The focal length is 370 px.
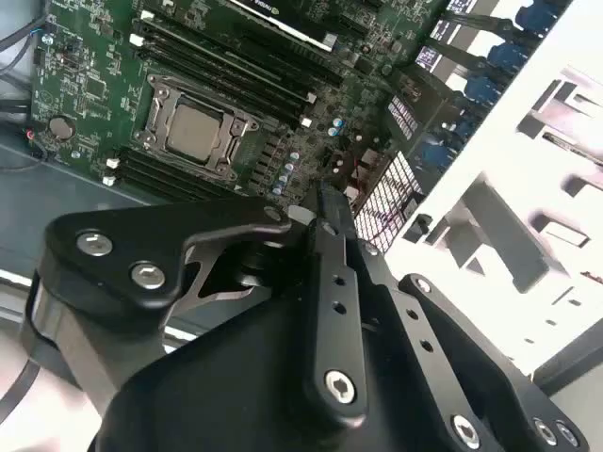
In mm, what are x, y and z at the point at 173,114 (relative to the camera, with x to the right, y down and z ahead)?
(-112, -96, 329)

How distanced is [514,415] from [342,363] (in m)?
0.045

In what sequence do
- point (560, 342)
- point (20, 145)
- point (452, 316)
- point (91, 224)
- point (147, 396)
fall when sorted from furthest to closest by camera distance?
point (560, 342), point (20, 145), point (452, 316), point (91, 224), point (147, 396)

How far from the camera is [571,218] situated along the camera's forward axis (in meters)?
0.388

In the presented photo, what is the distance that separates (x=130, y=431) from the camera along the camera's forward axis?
5.1cm

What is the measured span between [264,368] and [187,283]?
36mm

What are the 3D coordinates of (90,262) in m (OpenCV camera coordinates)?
(-0.040, 0.007, 0.070)

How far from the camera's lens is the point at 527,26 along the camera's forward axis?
0.608 ft

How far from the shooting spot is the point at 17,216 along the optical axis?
11.71 inches

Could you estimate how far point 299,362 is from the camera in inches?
2.75

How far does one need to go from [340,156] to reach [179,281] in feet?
0.942

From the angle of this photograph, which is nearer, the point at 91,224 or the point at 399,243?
the point at 91,224

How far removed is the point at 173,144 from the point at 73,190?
10.6cm

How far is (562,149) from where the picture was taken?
0.350 metres

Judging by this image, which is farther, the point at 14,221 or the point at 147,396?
the point at 14,221

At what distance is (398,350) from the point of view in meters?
0.085

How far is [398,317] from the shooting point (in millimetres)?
92

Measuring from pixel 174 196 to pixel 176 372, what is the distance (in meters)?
0.339

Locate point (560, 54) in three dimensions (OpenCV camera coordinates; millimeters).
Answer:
(114, -74, 162)

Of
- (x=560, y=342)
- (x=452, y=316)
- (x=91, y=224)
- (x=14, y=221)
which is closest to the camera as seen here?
(x=91, y=224)

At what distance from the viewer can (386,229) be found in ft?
0.842

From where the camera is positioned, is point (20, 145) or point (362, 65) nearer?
point (362, 65)

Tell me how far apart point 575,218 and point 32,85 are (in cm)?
54.3
